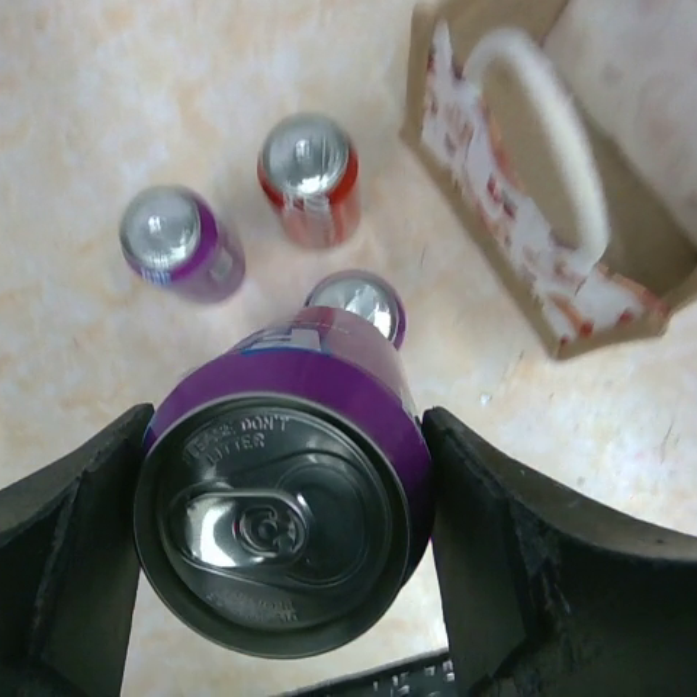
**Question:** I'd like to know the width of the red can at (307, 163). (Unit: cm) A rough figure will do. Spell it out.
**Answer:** six centimetres

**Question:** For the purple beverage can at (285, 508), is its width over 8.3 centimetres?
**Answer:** no

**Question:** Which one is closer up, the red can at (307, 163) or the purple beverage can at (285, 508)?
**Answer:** the purple beverage can

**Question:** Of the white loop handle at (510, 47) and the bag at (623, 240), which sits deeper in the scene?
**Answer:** the bag

